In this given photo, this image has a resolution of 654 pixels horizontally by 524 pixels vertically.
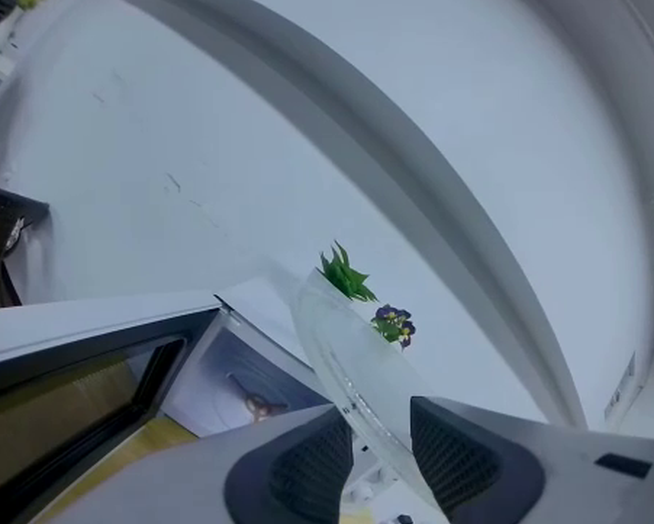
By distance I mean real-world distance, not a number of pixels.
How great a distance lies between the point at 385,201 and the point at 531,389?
3.630 ft

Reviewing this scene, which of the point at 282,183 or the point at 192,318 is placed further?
the point at 282,183

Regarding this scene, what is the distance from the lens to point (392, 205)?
0.601 meters

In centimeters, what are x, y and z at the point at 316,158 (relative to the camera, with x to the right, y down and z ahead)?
(-3.4, -28.1, 59.3)

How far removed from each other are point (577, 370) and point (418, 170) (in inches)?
42.46

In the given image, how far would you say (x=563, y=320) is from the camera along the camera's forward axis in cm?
46.9

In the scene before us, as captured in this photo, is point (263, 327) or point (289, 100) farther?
point (289, 100)

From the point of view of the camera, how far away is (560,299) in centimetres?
46.8

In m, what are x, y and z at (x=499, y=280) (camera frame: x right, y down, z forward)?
(0.583, 0.048, 0.599)

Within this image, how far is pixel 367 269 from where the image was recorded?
60.4cm

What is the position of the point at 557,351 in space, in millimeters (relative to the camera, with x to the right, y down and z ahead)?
(879, 325, 504)

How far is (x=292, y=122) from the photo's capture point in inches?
23.19

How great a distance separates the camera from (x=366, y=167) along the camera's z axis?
59.7cm

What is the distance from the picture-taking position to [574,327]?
47.6cm

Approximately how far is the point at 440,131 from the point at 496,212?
24.5 cm

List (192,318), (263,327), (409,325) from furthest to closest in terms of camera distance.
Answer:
(409,325), (263,327), (192,318)

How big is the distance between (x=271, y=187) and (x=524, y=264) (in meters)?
0.725

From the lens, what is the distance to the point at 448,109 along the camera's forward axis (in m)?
0.442

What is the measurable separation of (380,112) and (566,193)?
0.668m

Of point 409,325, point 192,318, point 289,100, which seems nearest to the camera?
point 192,318

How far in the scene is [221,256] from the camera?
0.597 meters

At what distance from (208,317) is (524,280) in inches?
29.99
